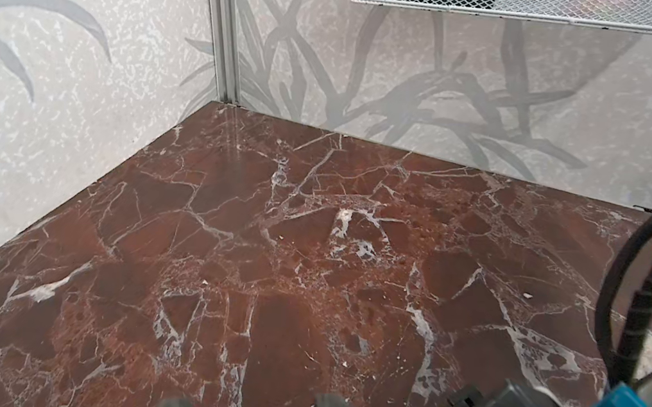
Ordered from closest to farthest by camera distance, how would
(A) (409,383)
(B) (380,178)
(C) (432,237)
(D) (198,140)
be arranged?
(A) (409,383), (C) (432,237), (B) (380,178), (D) (198,140)

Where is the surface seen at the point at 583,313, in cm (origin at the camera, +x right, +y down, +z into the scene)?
(23.5, 9.4, 45.8)

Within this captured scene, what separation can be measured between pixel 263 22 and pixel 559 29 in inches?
17.13

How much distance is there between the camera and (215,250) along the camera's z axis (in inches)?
18.83

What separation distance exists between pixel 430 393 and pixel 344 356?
0.073 meters

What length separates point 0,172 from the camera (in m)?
0.455

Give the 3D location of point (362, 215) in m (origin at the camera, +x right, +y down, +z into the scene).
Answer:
(0.040, 0.012, 0.546)

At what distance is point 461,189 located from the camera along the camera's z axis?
23.48 inches

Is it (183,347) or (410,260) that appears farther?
(410,260)

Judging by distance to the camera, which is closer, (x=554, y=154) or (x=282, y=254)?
(x=282, y=254)

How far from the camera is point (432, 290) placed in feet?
1.517

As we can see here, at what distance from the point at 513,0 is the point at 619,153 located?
10.73 inches

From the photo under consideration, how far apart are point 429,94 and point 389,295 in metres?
0.353

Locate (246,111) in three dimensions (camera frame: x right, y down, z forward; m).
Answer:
(-0.141, -0.150, 0.733)

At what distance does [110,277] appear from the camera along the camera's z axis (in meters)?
0.436

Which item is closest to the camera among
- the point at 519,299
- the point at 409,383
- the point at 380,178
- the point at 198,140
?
the point at 409,383

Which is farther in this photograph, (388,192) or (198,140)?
(198,140)

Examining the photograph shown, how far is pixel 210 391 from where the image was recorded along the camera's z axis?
0.357m

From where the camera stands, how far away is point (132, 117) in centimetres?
62.4

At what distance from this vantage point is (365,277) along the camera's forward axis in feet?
1.538

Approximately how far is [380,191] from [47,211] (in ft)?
1.447

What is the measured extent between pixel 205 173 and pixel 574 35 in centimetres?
49.8

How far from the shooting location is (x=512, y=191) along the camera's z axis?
59.5 cm
